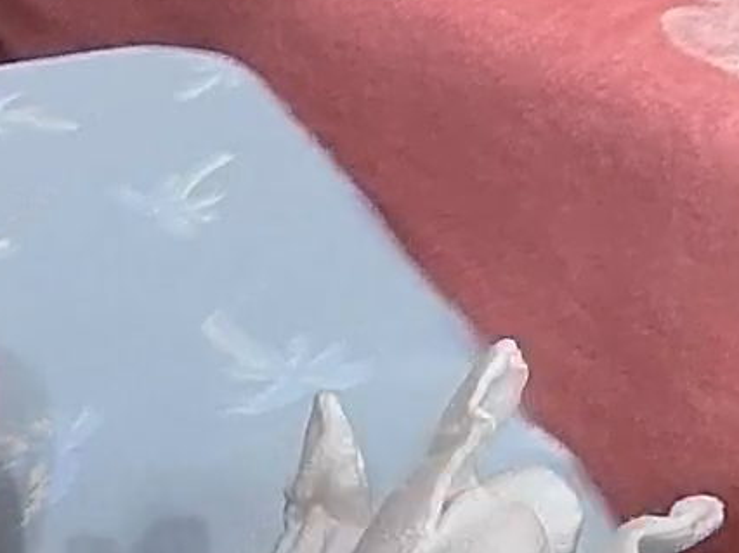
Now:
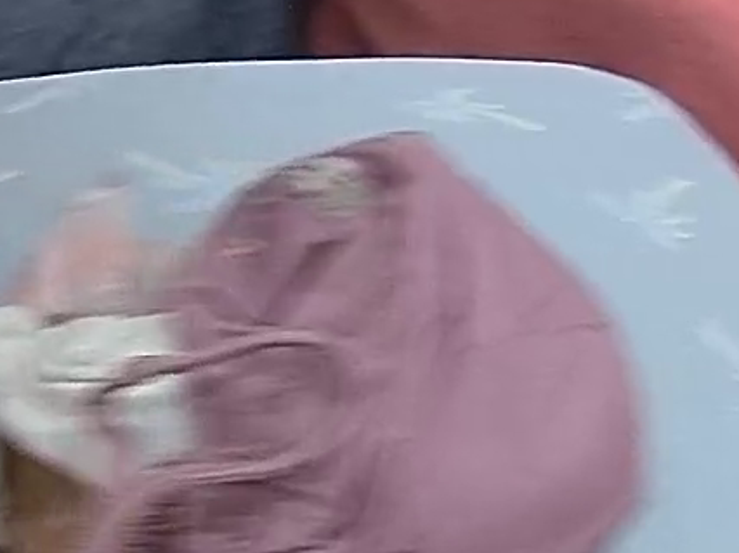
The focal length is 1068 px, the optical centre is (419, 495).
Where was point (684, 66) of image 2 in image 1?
[271, 27]
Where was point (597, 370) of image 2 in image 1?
out of view
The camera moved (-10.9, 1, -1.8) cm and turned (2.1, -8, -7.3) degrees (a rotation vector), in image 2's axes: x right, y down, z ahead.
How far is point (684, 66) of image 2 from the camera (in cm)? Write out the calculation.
In image 1: (271, 27)
Lens distortion: too large to triangulate
Depth by eye ≈ 49.2 cm
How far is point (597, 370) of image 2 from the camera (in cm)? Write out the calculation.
In image 1: out of view, so can't triangulate
Depth by eye ≈ 23.8 cm
